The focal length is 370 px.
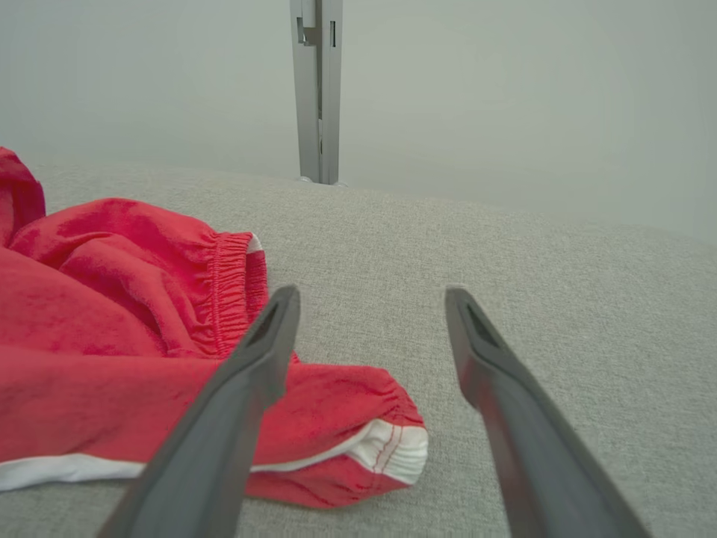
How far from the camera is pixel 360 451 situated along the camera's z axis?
0.450 feet

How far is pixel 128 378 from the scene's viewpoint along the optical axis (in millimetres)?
147

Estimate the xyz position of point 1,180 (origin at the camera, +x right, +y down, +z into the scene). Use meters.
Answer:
(-0.240, -0.060, 0.240)

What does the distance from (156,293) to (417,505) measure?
0.507ft

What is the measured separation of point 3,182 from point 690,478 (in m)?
0.434

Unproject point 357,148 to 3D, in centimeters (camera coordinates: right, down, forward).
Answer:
(-0.2, -21.8, 66.5)

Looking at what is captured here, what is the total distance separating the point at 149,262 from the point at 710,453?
0.319m

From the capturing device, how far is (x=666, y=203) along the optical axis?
623 millimetres

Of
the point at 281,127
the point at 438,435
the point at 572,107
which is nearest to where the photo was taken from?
the point at 438,435

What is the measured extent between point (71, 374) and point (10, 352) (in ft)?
0.119

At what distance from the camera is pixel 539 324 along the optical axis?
0.239 metres

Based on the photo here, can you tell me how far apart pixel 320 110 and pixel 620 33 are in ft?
1.509

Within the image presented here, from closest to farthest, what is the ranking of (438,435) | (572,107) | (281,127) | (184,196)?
(438,435) < (184,196) < (572,107) < (281,127)

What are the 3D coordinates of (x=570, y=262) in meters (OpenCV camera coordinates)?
(0.175, -0.005, 0.304)

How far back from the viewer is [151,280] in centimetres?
18.8

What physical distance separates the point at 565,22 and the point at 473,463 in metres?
0.603

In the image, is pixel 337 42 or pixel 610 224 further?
pixel 337 42

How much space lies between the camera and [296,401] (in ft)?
0.455

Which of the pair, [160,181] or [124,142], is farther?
[124,142]

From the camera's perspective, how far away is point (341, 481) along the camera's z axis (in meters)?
0.138

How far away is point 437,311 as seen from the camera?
24.2 cm

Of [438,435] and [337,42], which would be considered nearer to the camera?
[438,435]

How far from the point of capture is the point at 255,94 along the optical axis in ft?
2.089
